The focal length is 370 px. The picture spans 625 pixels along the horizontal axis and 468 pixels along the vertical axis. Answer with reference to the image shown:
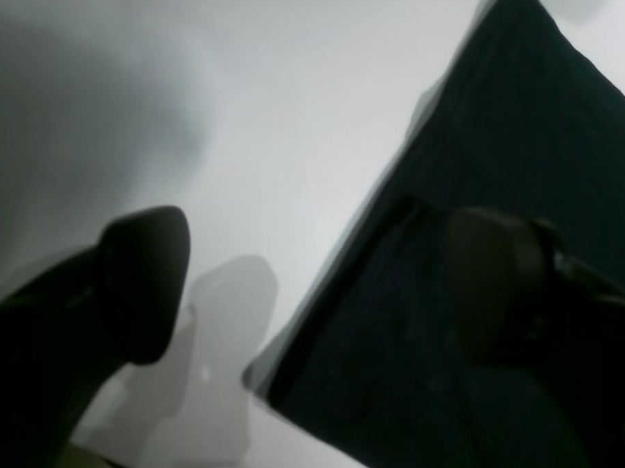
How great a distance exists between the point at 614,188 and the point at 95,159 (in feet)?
1.087

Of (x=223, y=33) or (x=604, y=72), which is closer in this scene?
(x=223, y=33)

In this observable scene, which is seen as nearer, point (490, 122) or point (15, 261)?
point (15, 261)

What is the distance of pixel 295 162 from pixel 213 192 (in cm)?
4.7

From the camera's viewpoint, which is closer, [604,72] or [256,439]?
[256,439]

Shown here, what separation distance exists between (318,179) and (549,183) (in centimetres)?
17.3

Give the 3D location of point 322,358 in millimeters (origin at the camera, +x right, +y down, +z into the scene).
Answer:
(6, 66, 197)

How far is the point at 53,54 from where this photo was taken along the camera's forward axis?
0.528ft

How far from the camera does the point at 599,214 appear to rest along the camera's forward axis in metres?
0.249

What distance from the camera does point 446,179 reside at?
0.235 metres

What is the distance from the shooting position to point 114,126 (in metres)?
0.175

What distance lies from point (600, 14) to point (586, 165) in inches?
5.53

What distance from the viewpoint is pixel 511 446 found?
0.219 metres

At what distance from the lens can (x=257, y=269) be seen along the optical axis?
0.196 metres

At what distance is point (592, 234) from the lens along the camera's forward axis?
0.800 feet

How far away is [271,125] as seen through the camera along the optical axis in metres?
0.204

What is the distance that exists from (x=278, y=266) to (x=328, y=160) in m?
0.066

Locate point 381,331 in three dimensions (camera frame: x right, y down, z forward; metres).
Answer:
(0.039, 0.055, 0.208)

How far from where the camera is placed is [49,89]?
16.4 centimetres

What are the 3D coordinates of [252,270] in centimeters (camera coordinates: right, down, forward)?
(-3.1, 1.9, 19.5)

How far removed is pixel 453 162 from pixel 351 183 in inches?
2.94
